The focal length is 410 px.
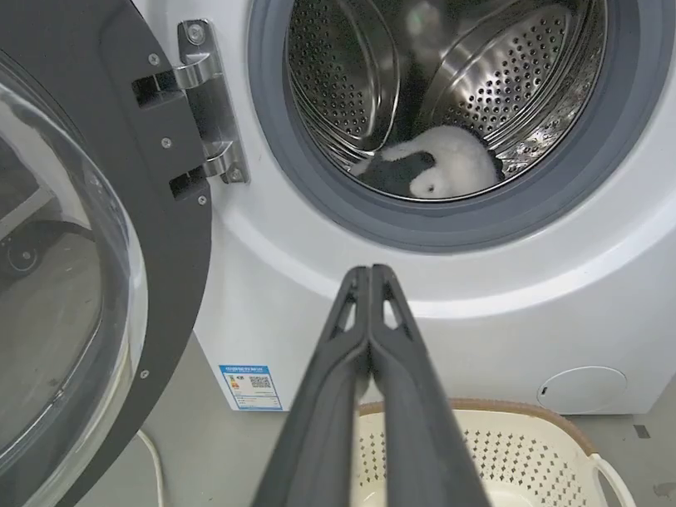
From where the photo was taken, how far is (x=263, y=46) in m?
0.324

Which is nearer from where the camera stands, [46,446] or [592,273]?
[46,446]

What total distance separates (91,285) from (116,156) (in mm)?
93

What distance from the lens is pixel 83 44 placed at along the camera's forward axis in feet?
0.807

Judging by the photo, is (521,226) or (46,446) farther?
(521,226)

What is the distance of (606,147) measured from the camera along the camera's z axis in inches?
13.26

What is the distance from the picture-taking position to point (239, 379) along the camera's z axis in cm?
57.6

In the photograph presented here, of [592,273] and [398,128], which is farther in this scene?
[398,128]

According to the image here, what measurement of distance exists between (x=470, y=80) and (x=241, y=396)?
0.626 meters

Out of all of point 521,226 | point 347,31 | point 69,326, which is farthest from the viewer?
point 347,31

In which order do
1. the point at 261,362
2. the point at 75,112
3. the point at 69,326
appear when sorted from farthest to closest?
1. the point at 261,362
2. the point at 69,326
3. the point at 75,112

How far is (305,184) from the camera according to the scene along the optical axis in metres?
0.396

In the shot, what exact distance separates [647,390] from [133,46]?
67.1 cm

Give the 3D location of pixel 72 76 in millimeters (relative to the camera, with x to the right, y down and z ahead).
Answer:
(-158, -106, 246)

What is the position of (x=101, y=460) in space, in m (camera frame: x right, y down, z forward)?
(-0.190, 0.167, 0.335)

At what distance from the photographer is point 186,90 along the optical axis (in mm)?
344

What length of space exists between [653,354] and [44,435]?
1.985ft

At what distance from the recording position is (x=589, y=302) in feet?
1.374

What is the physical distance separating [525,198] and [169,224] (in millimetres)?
338

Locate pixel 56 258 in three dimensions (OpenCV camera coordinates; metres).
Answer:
(-0.187, 0.003, 0.279)

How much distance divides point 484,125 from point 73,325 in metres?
0.661

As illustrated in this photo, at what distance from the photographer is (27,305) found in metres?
0.289

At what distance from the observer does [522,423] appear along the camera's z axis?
1.468 ft
